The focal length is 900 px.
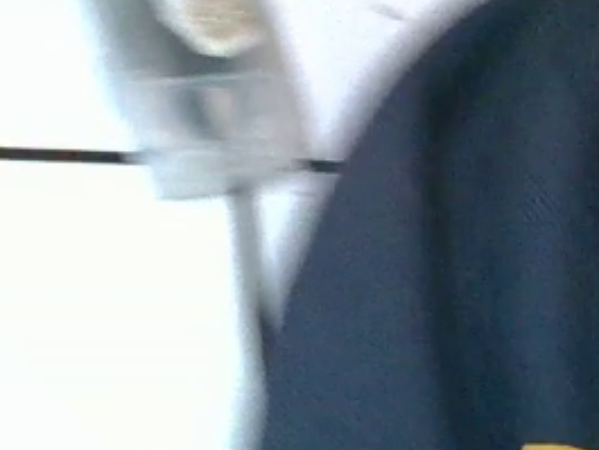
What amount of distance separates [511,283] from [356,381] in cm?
3.6

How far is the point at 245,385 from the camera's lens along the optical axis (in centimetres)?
19.4

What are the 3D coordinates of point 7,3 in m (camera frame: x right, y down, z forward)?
(-0.077, -0.059, 0.241)

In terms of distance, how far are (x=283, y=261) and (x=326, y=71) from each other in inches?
2.62

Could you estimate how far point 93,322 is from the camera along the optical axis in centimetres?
19.5

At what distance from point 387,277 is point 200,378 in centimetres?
4.8

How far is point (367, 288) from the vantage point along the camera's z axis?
0.17 m

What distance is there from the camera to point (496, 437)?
16.1cm

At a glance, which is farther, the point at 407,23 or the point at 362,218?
the point at 407,23

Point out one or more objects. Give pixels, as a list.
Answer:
- small clear packet (172,5)

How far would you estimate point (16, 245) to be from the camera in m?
0.20

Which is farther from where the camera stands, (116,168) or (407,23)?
(407,23)

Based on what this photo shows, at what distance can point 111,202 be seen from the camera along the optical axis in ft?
0.70

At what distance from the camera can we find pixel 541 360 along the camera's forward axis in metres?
0.17

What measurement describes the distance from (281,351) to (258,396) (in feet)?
0.05

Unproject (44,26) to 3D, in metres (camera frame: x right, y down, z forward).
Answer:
(-0.067, -0.053, 0.239)

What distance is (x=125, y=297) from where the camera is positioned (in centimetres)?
20.0

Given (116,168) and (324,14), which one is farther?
(324,14)
